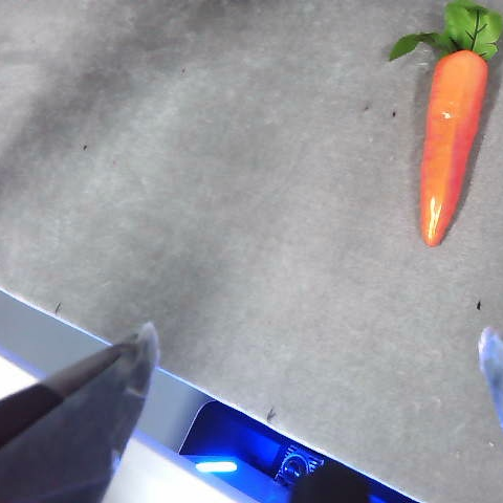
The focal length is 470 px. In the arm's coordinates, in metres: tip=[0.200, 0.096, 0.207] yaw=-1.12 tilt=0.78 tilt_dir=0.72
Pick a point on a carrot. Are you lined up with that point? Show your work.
Carrot: at (466, 42)
Going straight down, the gripper lands at: (394, 398)
Gap right in the picture ≈ 0.067 m
Gap up in the picture ≈ 0.246 m
Picture right, in the arm's axes = (cos(yaw), sin(yaw)) = (cos(-1.12), sin(-1.12)) = (0.436, -0.900)
Picture up, in the arm's axes = (-sin(yaw), cos(yaw)) = (0.900, 0.436)
Move = gap right × picture right + gap up × picture up = 0.067 × (0.436, -0.900) + 0.246 × (0.900, 0.436) = (0.251, 0.047) m
Goal = tip + move = (0.200, 0.096) + (0.251, 0.047) = (0.451, 0.143) m
Distance to move = √(0.251² + 0.047²) = 0.255 m
Lined up (within 0.02 m)? 0.255 ≥ 0.02, so no
